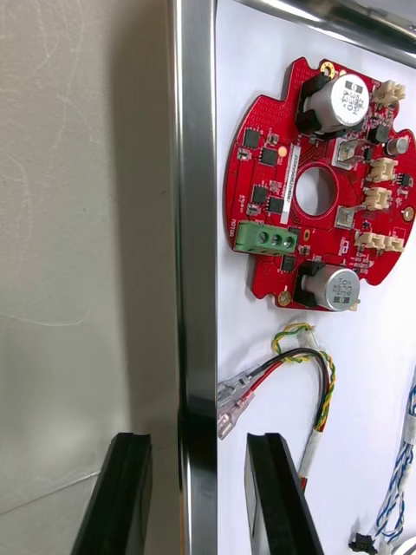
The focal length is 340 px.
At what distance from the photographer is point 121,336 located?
0.374 ft

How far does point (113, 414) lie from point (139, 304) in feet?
0.129

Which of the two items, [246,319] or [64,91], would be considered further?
[246,319]

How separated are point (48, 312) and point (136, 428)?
0.054 meters

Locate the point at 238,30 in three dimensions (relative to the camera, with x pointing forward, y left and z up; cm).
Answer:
(11.6, -1.3, 8.5)

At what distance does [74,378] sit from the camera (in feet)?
0.356

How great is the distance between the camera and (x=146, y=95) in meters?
0.104

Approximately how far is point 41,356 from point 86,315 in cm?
1.8

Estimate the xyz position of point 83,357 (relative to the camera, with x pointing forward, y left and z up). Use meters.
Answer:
(0.109, 0.037, -0.026)

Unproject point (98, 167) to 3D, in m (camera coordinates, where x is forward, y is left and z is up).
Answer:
(0.101, 0.030, 0.032)

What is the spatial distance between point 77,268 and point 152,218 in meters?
0.028

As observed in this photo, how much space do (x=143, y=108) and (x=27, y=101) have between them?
32mm

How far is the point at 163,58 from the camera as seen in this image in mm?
104

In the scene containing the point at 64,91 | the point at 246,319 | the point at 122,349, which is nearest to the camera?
the point at 64,91

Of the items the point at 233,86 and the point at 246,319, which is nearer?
the point at 233,86

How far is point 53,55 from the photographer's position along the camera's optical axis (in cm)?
9.0

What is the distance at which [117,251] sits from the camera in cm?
10.8

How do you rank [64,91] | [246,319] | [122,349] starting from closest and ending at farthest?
[64,91] → [122,349] → [246,319]

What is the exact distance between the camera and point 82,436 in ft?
0.372

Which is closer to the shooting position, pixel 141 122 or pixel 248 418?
pixel 141 122

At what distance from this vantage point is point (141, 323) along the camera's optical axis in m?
0.117

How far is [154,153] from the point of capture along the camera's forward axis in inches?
4.26
